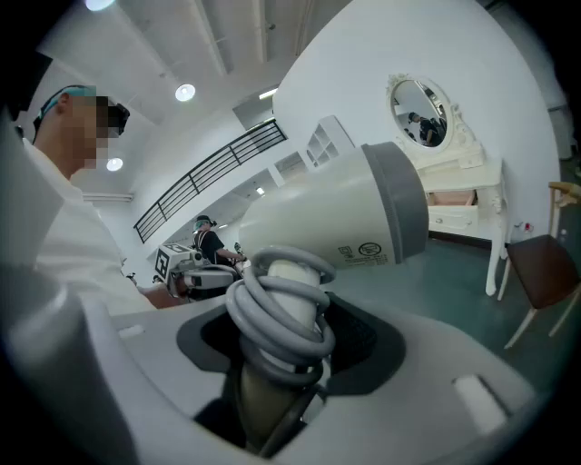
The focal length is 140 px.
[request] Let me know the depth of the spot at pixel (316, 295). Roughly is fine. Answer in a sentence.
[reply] I'd say 3 inches.
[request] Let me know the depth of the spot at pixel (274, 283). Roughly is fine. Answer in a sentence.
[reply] I'd say 3 inches.
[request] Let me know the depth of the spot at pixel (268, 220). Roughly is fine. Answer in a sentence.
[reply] I'd say 4 inches.
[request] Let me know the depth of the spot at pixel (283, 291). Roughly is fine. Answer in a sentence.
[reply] I'd say 3 inches.
